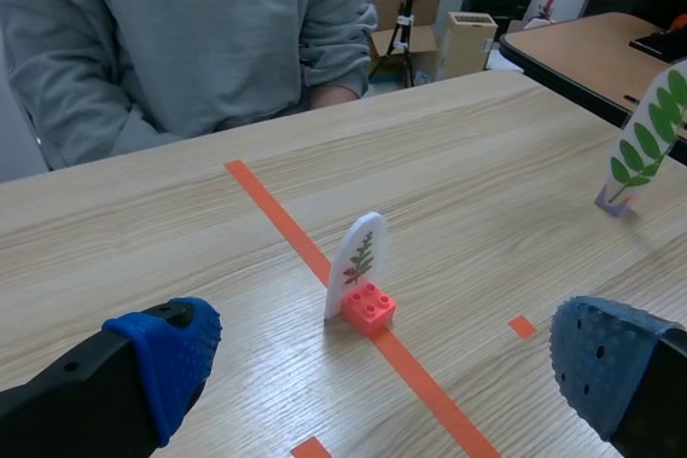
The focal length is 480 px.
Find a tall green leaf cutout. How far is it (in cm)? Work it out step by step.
Location: (648, 135)
Edge pixels: (633, 115), (675, 141)
Apparent span = sqrt((675 - 633)**2 + (141 - 115)**2) = 49 px
Actual span ~ 4.8 cm
Depth = focal length * actual span / apparent span = 480 * 4.8 / 49 = 47.0 cm
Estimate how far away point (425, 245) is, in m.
0.468
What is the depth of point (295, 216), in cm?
47.6
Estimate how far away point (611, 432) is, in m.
0.095
